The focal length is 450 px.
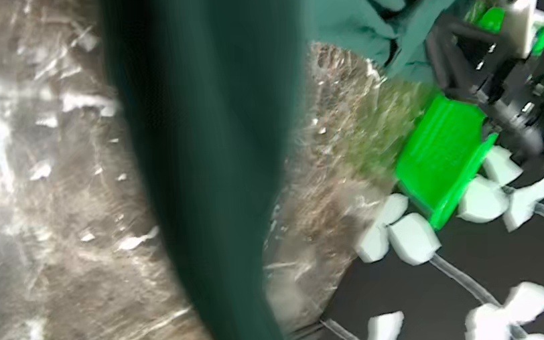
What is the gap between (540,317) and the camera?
2.671ft

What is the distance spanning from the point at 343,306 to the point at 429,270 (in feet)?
0.612

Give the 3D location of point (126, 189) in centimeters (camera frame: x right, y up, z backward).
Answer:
(-7.5, -0.8, -23.8)

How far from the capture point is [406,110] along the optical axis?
614 millimetres

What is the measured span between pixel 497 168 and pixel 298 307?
1.588ft

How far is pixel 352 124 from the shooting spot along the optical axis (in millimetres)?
466

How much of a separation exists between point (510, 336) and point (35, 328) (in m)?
0.825

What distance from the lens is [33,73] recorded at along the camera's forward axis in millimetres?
163

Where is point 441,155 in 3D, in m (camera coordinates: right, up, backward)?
(0.262, 0.024, -0.691)

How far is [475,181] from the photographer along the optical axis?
882 mm

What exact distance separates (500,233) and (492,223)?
0.83 inches

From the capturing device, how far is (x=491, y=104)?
452 mm

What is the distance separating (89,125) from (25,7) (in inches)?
2.29

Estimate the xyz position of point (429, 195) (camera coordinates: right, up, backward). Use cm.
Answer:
(24.4, -3.3, -69.8)

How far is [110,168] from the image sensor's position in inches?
8.71

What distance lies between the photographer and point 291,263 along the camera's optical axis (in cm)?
53.7

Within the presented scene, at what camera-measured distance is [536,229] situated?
835mm
